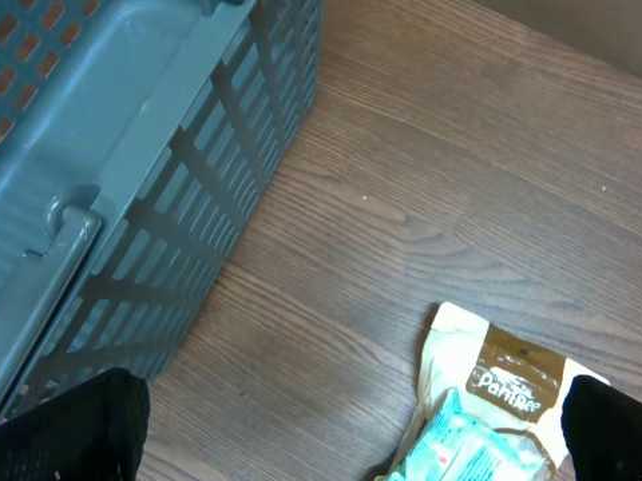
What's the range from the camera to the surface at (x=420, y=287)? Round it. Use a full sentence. Seen from the camera, the surface at (x=420, y=287) lies at a depth of 16 inches.
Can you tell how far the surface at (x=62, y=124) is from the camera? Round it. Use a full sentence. The surface at (x=62, y=124) sits 17 inches from the camera.
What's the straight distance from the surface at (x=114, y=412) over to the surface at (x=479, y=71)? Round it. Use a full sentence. Measured point to point, the surface at (x=114, y=412) and the surface at (x=479, y=71) are 18 inches apart.
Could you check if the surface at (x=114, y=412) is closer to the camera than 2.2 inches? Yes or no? no
